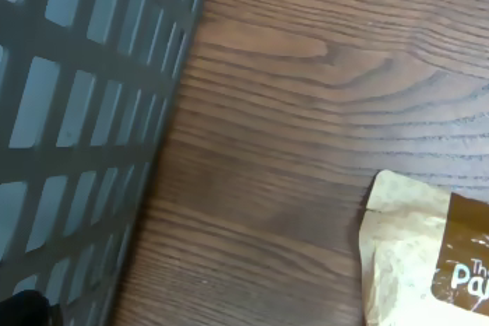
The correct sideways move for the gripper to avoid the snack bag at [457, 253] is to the left.
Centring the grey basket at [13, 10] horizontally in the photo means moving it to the right.
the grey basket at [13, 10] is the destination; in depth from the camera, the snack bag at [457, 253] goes closer
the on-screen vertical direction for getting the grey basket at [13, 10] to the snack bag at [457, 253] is down
